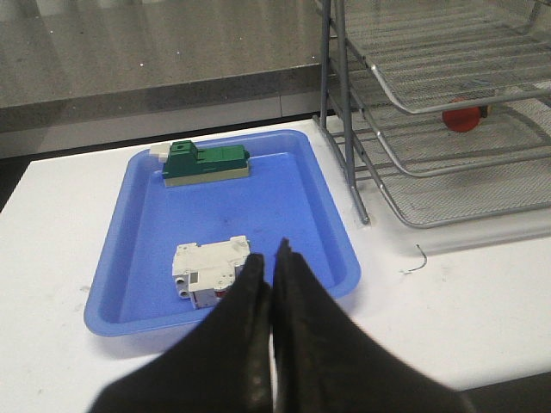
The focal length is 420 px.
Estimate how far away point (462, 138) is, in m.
0.61
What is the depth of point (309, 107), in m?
0.72
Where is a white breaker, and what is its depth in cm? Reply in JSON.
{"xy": [205, 270], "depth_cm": 40.6}
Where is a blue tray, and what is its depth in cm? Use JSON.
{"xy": [284, 200], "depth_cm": 54.1}
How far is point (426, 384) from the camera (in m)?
0.06
